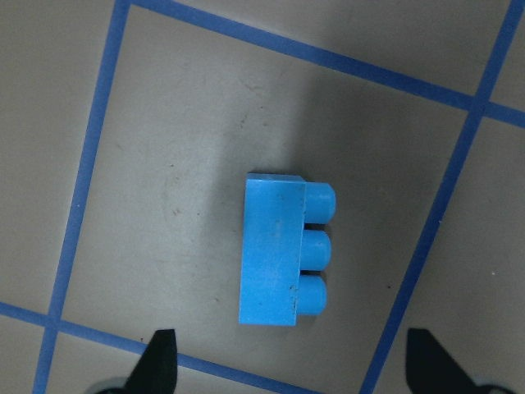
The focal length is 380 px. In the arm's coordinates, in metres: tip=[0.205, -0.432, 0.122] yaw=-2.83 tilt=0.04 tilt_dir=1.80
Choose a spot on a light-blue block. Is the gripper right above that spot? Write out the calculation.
Light-blue block: at (280, 249)
Going straight down, the gripper lands at: (286, 276)
Gap right in the picture ≈ -0.004 m
Gap up in the picture ≈ 0.018 m
Picture right, in the arm's axes = (cos(yaw), sin(yaw)) = (cos(-2.83), sin(-2.83)) = (-0.952, -0.307)
Picture up, in the arm's axes = (-sin(yaw), cos(yaw)) = (0.307, -0.952)
Move = gap right × picture right + gap up × picture up = -0.004 × (-0.952, -0.307) + 0.018 × (0.307, -0.952) = (0.009, -0.016) m
Goal = tip + move = (0.205, -0.432) + (0.009, -0.016) = (0.214, -0.448) m
Distance to move = √(0.009² + (-0.016)²) = 0.018 m
Lined up (within 0.02 m)? 0.018 < 0.02, so yes
